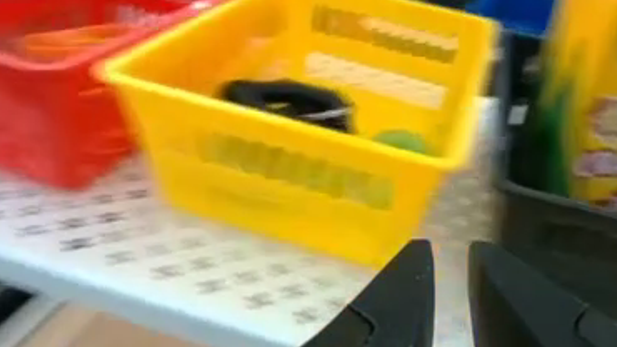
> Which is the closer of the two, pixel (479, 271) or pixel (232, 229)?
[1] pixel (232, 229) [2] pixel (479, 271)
[2]
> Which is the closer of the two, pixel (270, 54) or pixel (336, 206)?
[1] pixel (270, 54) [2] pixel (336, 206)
[2]
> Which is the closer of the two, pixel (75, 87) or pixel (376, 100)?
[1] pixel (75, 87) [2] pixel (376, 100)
[1]
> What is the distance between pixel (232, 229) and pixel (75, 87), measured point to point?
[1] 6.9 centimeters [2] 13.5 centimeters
[1]
